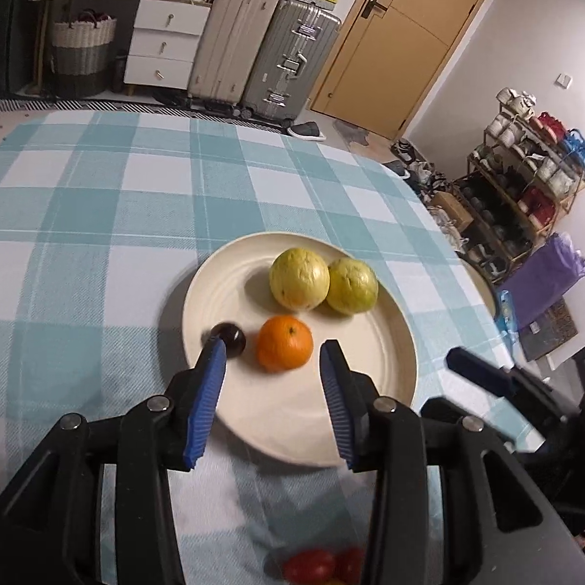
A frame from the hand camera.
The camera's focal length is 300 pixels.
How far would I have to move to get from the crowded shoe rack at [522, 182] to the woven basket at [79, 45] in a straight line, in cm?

The distance is about 301.1 cm.

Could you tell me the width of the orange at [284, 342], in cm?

I'd say 5.0 cm.

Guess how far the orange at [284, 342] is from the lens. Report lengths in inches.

Around 9.5 in.

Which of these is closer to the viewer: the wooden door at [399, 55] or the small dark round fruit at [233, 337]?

The closer one is the small dark round fruit.

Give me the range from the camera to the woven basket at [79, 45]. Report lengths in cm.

Estimated at 114.1 cm.

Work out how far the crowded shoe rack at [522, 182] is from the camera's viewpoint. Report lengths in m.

Its depth is about 1.493 m.

